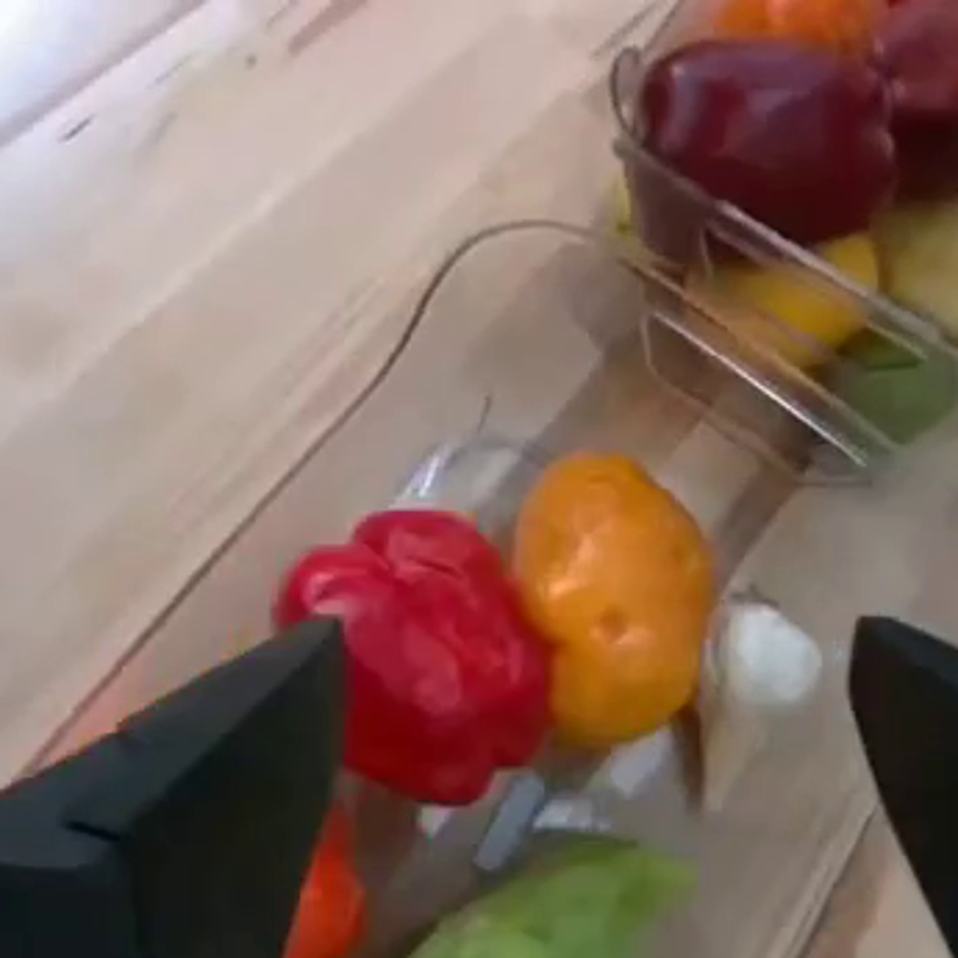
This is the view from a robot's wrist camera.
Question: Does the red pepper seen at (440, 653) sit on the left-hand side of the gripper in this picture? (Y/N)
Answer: Y.

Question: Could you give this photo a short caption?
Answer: Gripper reaching over a clear produce bin

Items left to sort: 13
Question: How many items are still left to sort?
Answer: 13 items

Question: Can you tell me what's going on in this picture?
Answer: A gripper is held over a clear plastic bin of colourful produce on a wooden surface, with another clear bin of produce behind it.

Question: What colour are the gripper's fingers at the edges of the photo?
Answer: The gripper's fingers are black.

